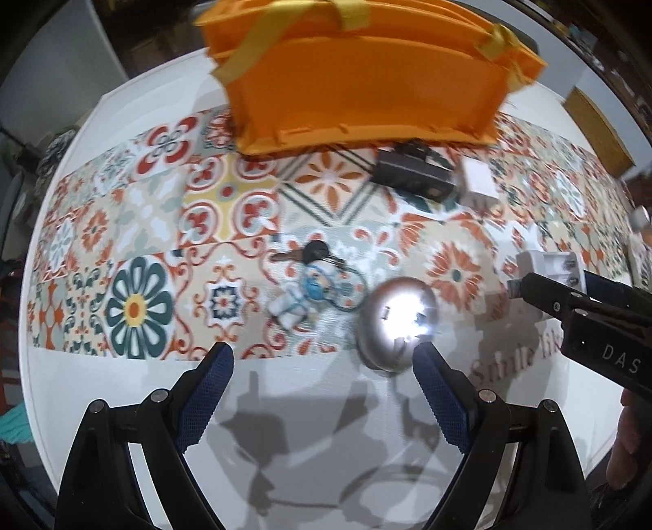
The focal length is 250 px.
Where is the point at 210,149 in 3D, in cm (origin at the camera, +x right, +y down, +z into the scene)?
(-11.9, -13.5, 22.1)

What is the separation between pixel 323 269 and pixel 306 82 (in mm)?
144

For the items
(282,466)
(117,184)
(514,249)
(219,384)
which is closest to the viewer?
(219,384)

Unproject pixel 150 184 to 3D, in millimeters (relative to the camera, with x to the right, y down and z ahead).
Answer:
(-188, -101, 212)

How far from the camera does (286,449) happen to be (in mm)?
150

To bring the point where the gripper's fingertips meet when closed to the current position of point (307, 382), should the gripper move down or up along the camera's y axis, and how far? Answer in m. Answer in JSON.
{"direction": "down", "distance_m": 0.038}

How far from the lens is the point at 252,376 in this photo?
16.5 centimetres

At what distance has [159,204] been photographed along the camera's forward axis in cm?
20.4

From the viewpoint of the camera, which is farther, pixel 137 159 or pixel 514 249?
pixel 137 159

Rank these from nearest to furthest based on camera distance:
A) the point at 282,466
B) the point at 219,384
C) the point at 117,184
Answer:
the point at 219,384, the point at 282,466, the point at 117,184

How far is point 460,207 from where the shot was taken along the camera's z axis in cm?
20.2

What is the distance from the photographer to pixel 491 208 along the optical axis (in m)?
0.204

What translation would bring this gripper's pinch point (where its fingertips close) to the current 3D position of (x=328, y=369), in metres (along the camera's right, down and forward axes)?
(0.004, 0.030, 0.036)

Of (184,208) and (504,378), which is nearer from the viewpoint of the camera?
(504,378)

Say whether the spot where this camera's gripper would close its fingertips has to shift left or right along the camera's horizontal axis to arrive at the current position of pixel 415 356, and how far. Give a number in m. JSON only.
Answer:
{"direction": "right", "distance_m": 0.044}

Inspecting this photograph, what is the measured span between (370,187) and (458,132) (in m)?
0.134

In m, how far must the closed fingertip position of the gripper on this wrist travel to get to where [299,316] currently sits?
0.038

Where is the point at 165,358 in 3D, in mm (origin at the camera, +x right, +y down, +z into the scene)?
(-127, 66, 166)

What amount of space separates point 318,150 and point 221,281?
14.9 centimetres

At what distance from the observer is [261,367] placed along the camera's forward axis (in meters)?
0.167

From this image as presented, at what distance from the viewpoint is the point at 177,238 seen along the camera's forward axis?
0.194 m

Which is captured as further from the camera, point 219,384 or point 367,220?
point 367,220

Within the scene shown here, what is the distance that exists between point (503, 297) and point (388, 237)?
4.72 inches

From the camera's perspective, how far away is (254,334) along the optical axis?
0.173m

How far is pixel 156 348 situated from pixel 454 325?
9.51 inches

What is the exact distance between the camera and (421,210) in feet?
0.657

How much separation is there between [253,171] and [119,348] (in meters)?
0.208
